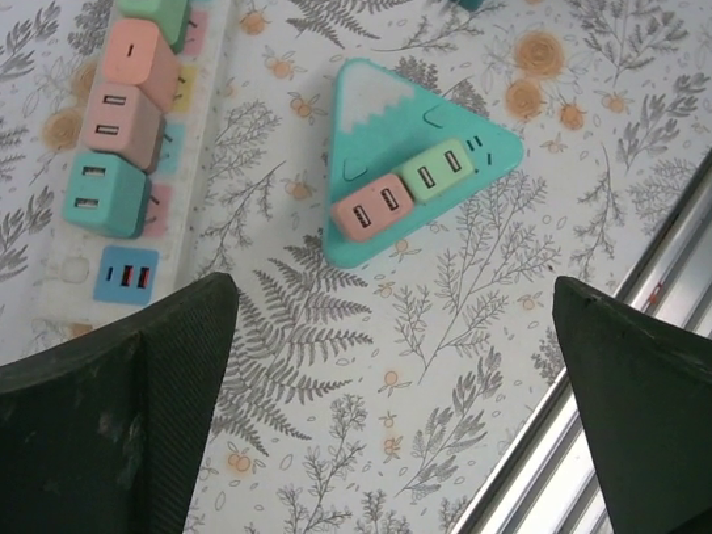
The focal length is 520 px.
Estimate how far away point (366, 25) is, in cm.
39.4
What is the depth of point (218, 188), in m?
0.358
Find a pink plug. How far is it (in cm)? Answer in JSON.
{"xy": [374, 210], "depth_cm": 28.1}
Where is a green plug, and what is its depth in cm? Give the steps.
Position in the image: (435, 171)
Endpoints: (408, 186), (465, 152)
Size in pixels = sqrt((465 - 408)^2 + (186 - 152)^2) = 66 px
Real size ≈ 3.9 cm
Distance from the camera = focal length * real size / size in pixels = 520 * 3.9 / 66 = 30.7 cm
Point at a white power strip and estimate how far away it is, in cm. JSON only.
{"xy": [66, 285], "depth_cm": 30.6}
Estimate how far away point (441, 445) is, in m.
0.332
